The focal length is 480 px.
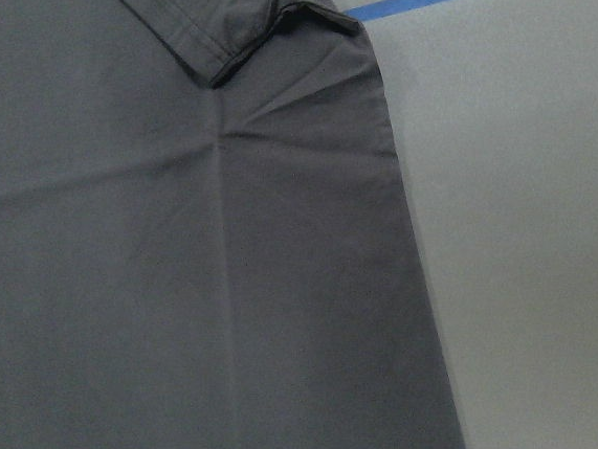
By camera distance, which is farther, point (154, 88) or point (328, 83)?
point (154, 88)

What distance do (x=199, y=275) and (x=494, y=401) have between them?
0.604 feet

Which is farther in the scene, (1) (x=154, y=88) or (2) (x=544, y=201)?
(1) (x=154, y=88)

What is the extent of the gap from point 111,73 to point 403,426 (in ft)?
0.939

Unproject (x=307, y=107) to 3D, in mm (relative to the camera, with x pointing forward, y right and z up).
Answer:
(293, 5, 71)

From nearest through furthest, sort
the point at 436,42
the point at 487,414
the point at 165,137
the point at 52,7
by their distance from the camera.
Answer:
the point at 487,414
the point at 436,42
the point at 165,137
the point at 52,7

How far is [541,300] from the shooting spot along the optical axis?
25.9 cm

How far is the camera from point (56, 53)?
33.4cm

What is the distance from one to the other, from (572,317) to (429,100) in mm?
142

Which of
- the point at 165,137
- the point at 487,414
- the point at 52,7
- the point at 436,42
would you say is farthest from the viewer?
the point at 52,7

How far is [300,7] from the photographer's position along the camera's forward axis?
0.291 metres

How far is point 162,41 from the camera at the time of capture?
31.7 cm

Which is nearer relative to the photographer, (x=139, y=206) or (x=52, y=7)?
(x=139, y=206)

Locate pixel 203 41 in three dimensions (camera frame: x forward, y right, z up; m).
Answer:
(0.306, -0.060, 0.115)

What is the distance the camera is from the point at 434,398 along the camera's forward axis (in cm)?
26.7

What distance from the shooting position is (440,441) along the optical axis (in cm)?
26.5

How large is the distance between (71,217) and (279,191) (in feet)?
0.465

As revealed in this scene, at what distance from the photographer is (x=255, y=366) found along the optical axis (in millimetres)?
290

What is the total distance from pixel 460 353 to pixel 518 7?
0.198 m

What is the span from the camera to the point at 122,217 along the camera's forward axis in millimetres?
315

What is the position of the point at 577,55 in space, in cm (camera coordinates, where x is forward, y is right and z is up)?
(26.4, 15.4, 9.3)

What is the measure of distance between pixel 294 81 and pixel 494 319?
0.594 ft

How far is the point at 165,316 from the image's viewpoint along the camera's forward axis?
304 mm
